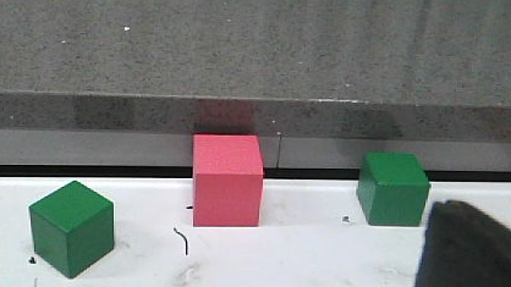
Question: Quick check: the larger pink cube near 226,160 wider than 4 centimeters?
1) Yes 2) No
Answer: 1) Yes

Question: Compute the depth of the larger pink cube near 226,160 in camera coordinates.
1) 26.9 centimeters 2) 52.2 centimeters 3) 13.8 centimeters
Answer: 2) 52.2 centimeters

